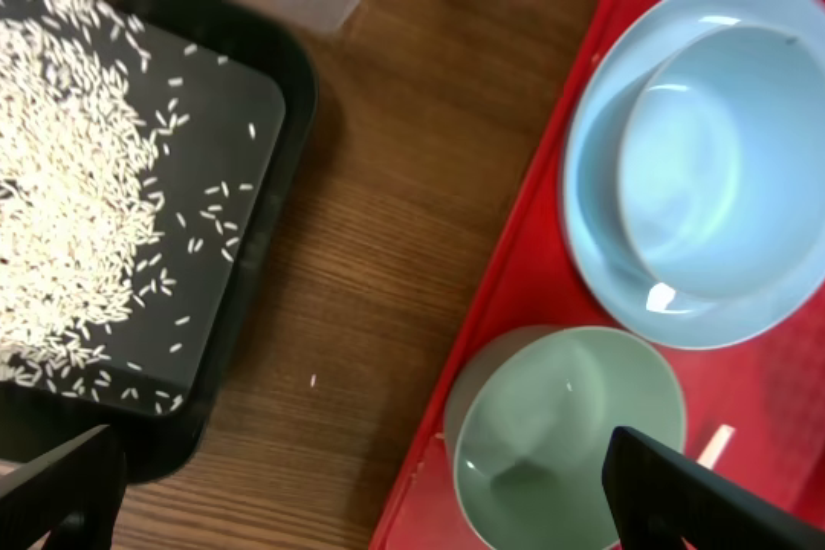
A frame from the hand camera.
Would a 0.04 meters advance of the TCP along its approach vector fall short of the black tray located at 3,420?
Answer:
yes
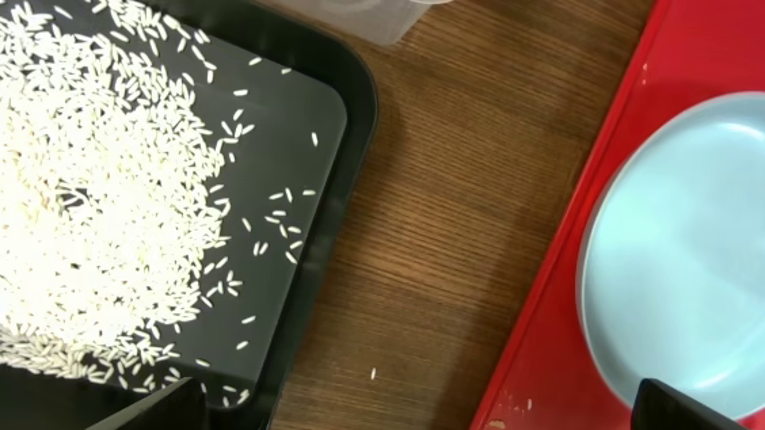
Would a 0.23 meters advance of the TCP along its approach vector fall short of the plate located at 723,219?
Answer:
no
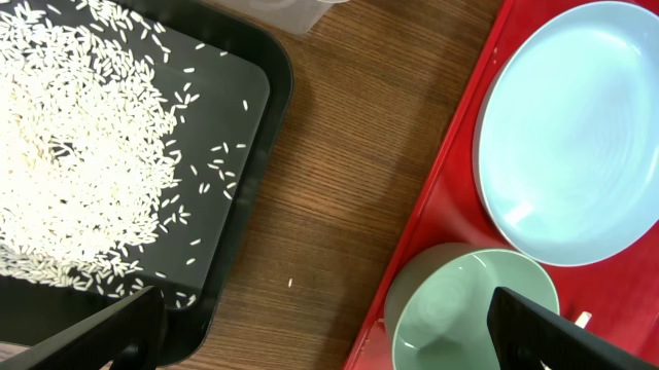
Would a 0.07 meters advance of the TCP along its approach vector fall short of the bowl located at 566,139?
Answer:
yes
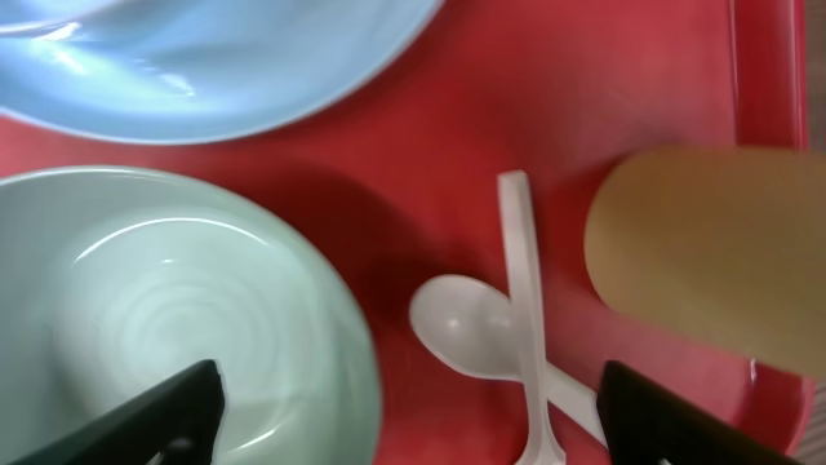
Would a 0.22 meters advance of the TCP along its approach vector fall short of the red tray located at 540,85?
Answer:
no
